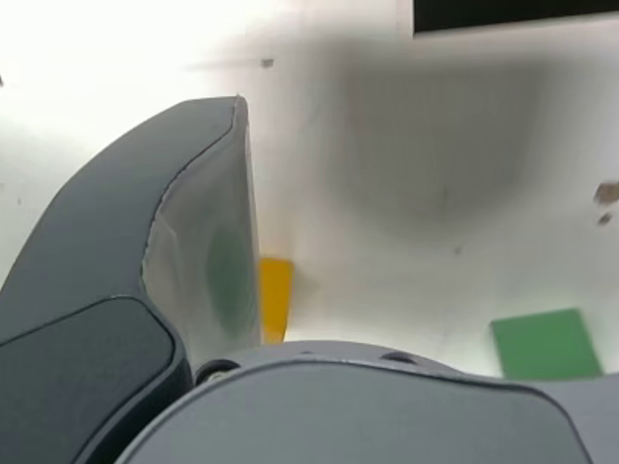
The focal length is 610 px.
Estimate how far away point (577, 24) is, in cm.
20.1
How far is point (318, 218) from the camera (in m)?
0.267
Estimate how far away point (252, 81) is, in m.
0.230
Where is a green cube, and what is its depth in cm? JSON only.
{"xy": [546, 345], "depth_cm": 28.0}
